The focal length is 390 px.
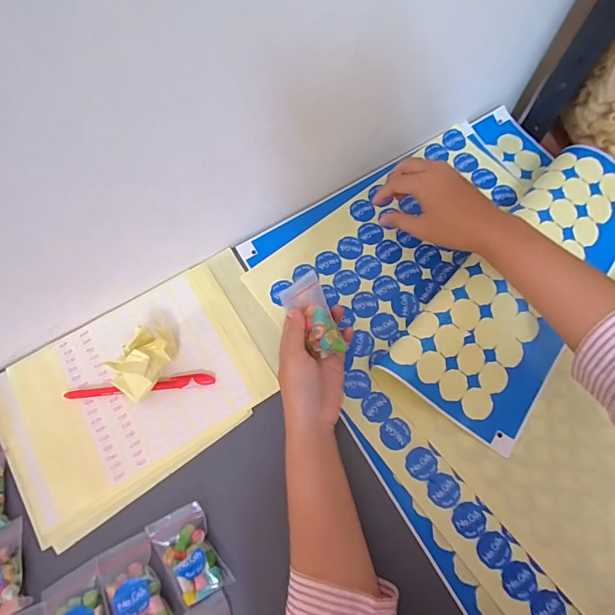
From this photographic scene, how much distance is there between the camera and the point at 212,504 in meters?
0.360

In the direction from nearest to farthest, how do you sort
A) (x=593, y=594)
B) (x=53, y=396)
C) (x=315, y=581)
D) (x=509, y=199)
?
(x=315, y=581) → (x=593, y=594) → (x=53, y=396) → (x=509, y=199)

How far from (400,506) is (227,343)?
0.229m

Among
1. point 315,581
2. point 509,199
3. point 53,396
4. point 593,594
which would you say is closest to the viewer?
point 315,581

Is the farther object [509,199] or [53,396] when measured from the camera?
[509,199]

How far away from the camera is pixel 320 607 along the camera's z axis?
28.3 centimetres

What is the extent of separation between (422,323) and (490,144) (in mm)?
270

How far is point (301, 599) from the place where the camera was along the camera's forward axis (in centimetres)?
29.2

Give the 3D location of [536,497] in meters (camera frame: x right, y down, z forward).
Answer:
(0.207, 0.171, 0.350)

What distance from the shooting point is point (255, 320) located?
1.371ft

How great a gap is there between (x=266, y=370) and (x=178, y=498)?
0.465 ft

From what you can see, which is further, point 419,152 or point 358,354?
point 419,152

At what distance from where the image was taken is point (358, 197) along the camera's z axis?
46.2cm

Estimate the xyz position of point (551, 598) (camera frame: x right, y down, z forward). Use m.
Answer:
(0.205, 0.244, 0.323)

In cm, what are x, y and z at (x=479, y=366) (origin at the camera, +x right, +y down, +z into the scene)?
(16.3, 5.6, 37.1)

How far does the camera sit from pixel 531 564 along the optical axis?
1.088 ft

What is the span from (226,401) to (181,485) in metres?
0.086

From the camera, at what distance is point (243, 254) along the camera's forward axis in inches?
17.38

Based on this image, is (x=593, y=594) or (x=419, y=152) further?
(x=419, y=152)

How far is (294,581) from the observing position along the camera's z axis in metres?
0.301

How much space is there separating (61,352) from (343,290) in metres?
0.300

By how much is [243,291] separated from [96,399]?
0.183m

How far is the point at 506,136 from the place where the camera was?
48.8 cm
